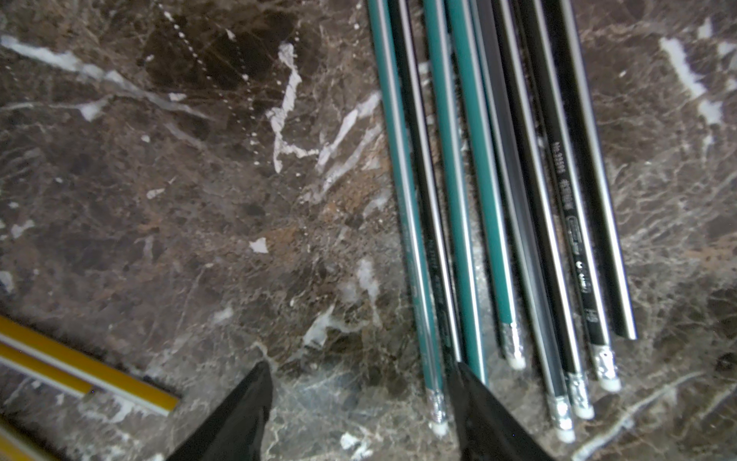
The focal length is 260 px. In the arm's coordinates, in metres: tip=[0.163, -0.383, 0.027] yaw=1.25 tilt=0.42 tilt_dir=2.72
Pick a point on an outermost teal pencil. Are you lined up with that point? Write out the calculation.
Outermost teal pencil: pixel (402, 199)
Going straight down, the gripper lands at: (358, 353)
Error right in the image ~ 0.017 m
Error up in the image ~ 0.062 m
Image right, in the arm's axes = (cos(yaw), sin(yaw)) = (cos(1.25), sin(1.25)) = (0.315, 0.949)
Image up, in the arm's axes = (-sin(yaw), cos(yaw)) = (-0.949, 0.315)
Move = error right * image right + error up * image up = 0.017 * (0.315, 0.949) + 0.062 * (-0.949, 0.315) = (-0.053, 0.036) m
Goal = tip + move = (0.163, -0.383) + (-0.053, 0.036) = (0.110, -0.347) m
Distance to move = sqrt((-0.053)**2 + 0.036**2) = 0.064 m
Lined up (within 0.02 m)? 0.064 >= 0.02, so no
